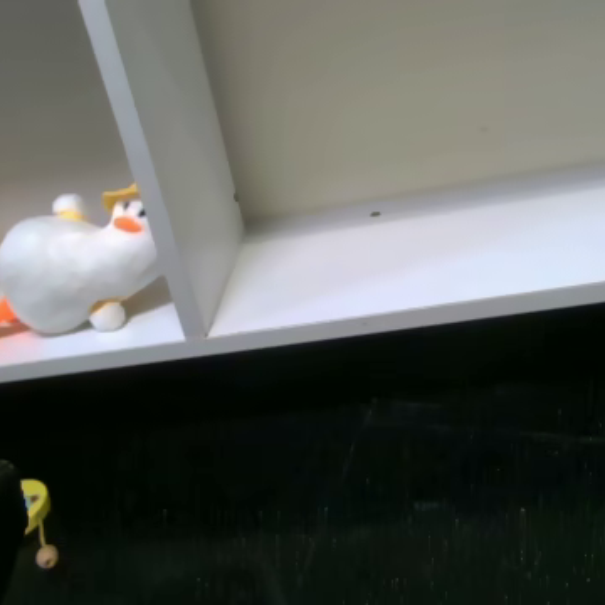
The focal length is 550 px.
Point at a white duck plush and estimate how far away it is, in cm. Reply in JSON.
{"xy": [74, 266], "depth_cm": 33.9}
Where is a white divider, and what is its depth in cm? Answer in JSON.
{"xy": [142, 31], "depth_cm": 29.2}
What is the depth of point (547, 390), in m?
0.356
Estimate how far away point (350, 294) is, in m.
0.336
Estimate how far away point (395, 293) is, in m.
0.327
